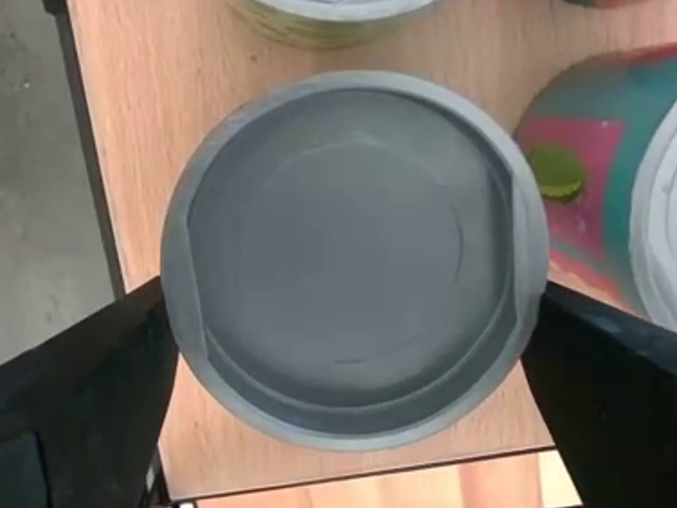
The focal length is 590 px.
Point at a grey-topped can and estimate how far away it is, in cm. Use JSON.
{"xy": [350, 254], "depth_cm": 10.1}
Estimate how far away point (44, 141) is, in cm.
101.9
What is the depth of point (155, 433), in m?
0.092
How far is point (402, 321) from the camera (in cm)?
10.2
